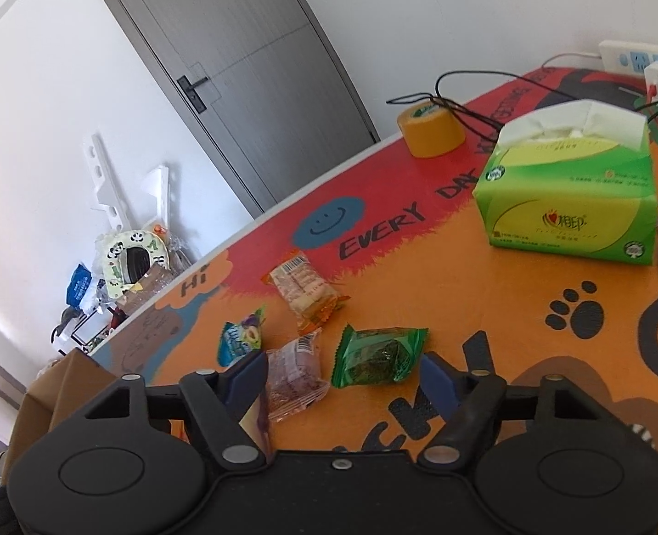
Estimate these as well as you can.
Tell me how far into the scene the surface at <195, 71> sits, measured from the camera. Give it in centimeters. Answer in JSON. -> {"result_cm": 148}
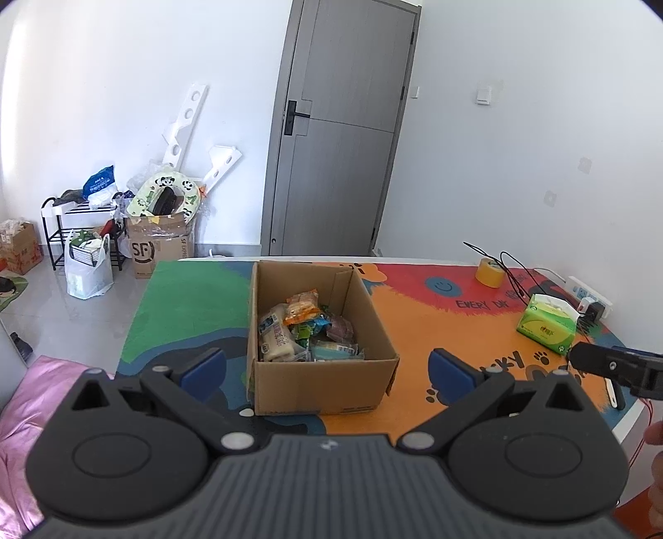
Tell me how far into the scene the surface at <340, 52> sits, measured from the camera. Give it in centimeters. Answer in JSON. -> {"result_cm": 161}
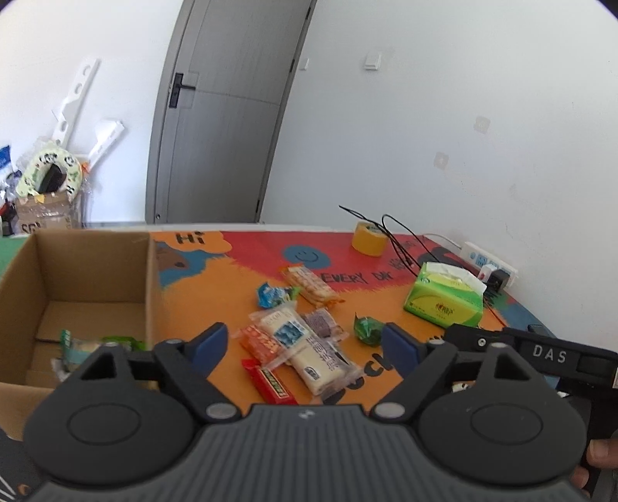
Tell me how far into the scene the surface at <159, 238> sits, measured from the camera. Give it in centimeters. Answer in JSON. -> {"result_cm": 47}
